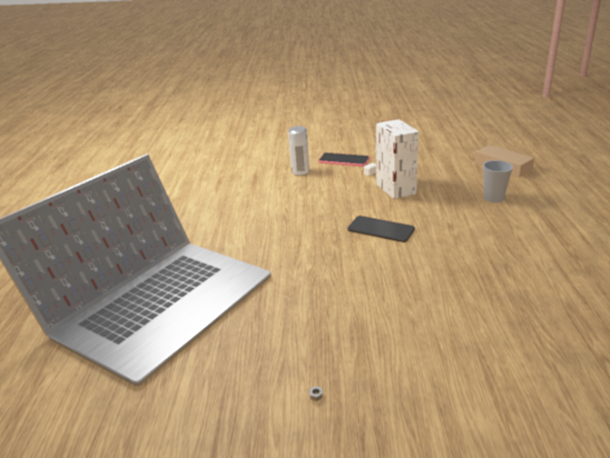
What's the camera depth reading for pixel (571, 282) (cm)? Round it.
105
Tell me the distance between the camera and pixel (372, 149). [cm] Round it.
171
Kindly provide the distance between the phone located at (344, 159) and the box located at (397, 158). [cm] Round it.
30
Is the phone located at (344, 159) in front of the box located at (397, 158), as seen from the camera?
No.
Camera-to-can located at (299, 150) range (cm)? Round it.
153
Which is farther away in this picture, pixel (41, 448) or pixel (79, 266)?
pixel (79, 266)
